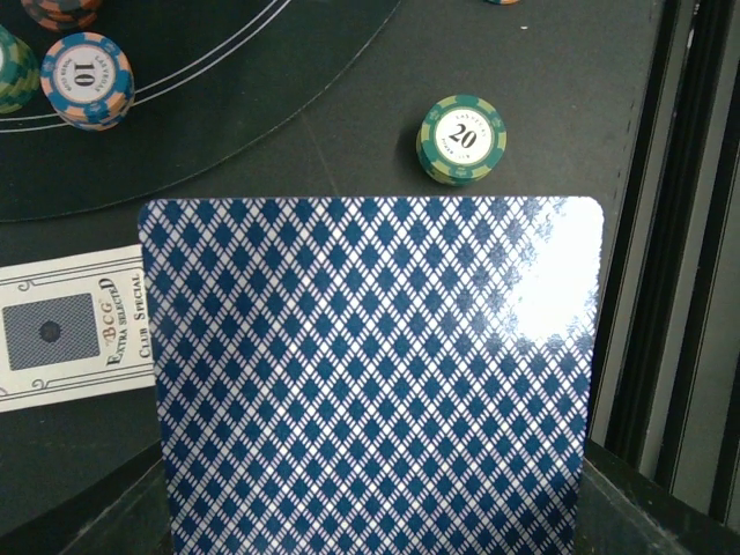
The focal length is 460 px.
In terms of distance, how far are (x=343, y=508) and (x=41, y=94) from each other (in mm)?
260

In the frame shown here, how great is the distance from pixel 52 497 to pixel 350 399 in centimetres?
23.2

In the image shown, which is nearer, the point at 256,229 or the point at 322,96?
the point at 256,229

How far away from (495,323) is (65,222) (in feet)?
0.773

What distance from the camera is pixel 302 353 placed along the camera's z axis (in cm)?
6.3

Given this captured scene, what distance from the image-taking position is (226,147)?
8.89 inches

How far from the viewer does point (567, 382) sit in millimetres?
65

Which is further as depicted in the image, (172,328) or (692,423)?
(692,423)

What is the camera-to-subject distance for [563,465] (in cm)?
6.7

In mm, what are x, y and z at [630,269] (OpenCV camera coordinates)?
(135, -6, 235)

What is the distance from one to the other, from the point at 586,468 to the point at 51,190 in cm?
25.7

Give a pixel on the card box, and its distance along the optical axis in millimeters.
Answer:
(69,335), 202 millimeters

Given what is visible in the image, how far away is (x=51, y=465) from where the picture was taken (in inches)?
8.56

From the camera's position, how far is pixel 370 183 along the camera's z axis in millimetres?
228

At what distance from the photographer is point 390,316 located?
63mm

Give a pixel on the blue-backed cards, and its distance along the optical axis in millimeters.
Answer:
(370, 371), 64 millimeters

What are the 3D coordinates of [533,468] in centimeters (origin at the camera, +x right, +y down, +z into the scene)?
(2.4, 2.8, 6.6)

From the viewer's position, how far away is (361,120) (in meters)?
0.230

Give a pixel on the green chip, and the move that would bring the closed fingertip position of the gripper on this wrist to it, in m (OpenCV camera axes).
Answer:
[463, 139], offset (0.042, -0.099, 0.115)
